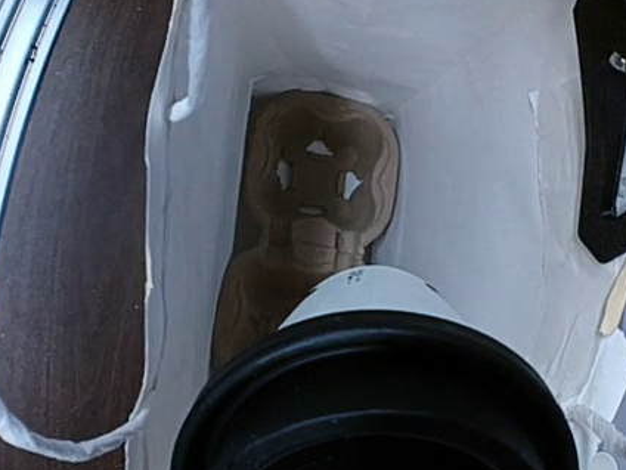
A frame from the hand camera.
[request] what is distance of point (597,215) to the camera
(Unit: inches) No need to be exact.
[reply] 5 inches
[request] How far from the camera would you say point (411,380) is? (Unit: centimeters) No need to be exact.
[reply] 8 centimeters
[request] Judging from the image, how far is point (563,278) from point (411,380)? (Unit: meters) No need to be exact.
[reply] 0.11 meters
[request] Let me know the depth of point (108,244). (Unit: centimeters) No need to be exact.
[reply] 37 centimeters
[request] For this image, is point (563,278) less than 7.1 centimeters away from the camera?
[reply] No
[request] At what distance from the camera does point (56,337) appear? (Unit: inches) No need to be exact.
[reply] 14 inches
